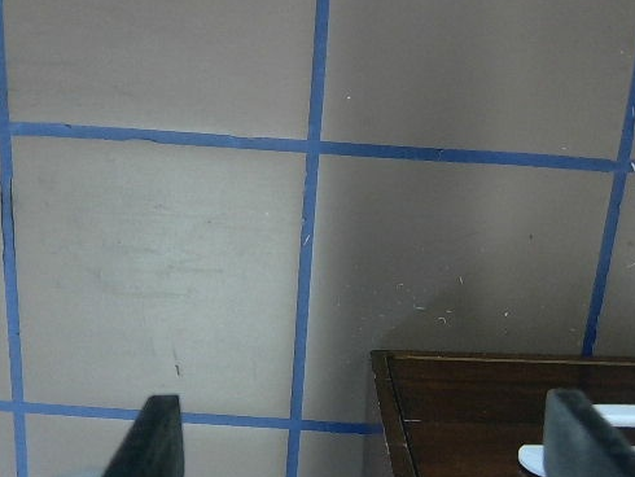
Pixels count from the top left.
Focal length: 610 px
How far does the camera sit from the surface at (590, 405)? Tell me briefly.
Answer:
The surface at (590, 405) appears at a camera distance of 132 millimetres.
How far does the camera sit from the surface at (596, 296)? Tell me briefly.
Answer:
The surface at (596, 296) appears at a camera distance of 490 millimetres.
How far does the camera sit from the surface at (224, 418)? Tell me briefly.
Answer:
The surface at (224, 418) appears at a camera distance of 515 millimetres.
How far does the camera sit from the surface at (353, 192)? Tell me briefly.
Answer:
The surface at (353, 192) appears at a camera distance of 475 millimetres.
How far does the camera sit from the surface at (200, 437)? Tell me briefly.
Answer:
The surface at (200, 437) appears at a camera distance of 519 millimetres.
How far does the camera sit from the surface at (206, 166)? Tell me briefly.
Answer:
The surface at (206, 166) appears at a camera distance of 472 millimetres.
